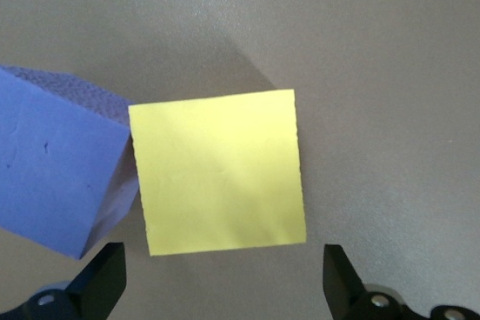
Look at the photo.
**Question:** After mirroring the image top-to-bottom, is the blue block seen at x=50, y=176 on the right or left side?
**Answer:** left

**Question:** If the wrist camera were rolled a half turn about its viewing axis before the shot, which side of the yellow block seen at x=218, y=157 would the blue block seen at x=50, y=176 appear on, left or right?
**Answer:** right

